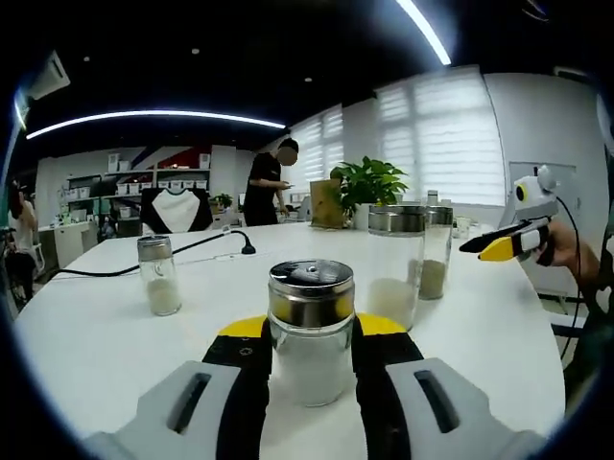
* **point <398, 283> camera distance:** 15.6 cm
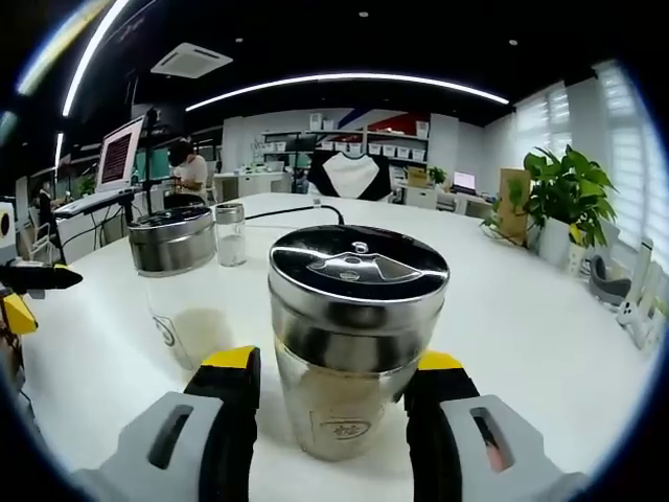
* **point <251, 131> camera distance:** 497.3 cm
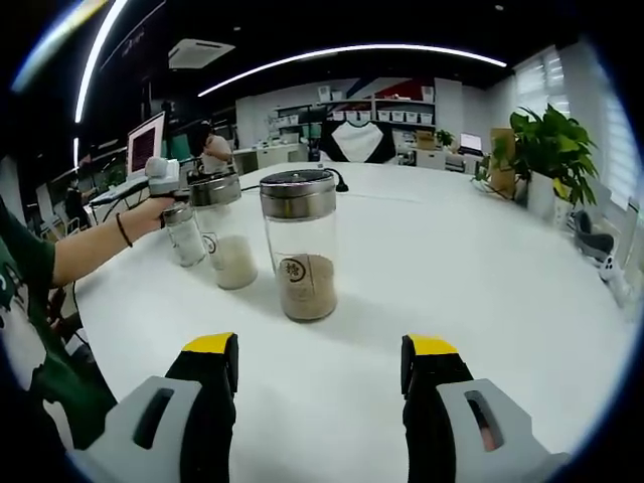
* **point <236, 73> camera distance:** 324.6 cm
